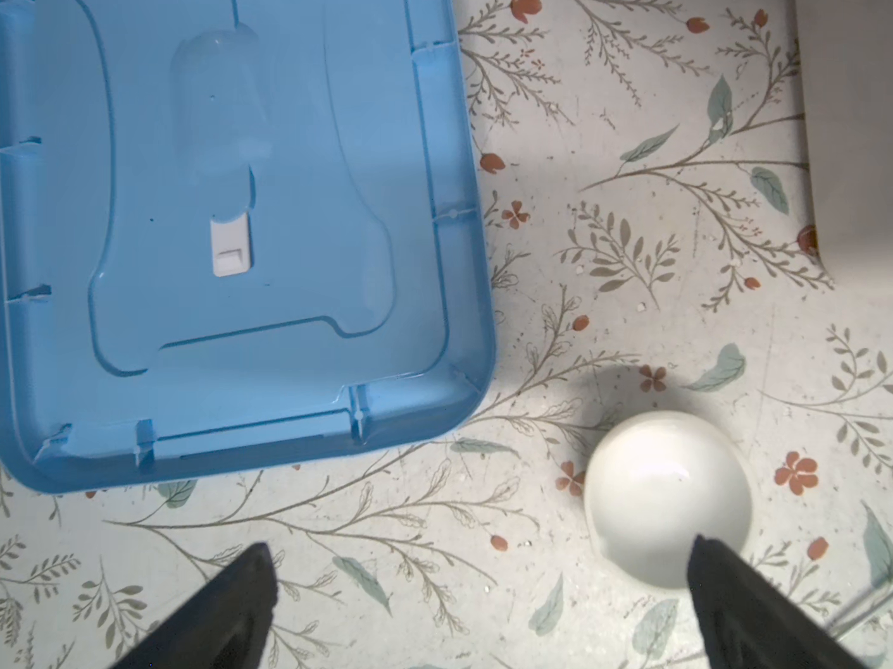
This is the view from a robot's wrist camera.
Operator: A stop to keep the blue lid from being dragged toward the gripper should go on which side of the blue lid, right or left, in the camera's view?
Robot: right
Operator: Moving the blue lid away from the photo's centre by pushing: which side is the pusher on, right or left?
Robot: right
